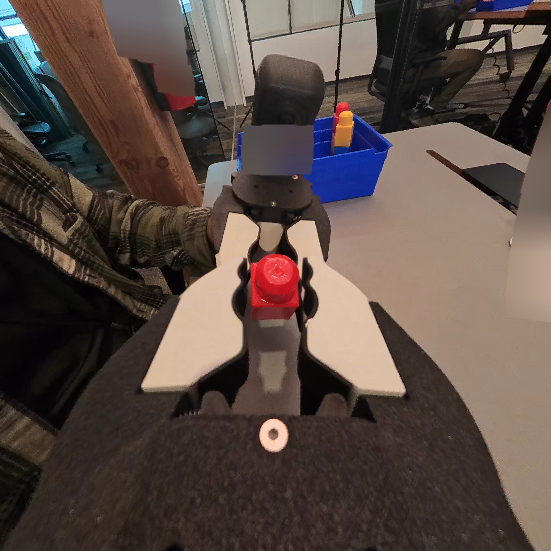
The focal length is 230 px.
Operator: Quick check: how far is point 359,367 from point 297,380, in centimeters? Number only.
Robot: 22.4
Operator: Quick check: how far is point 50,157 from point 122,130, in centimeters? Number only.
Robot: 359.7
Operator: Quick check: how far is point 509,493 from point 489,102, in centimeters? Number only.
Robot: 413.8
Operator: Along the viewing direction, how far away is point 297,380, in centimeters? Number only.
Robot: 27.0
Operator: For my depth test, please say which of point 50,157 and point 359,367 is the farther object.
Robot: point 50,157
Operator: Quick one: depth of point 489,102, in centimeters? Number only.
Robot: 275.5
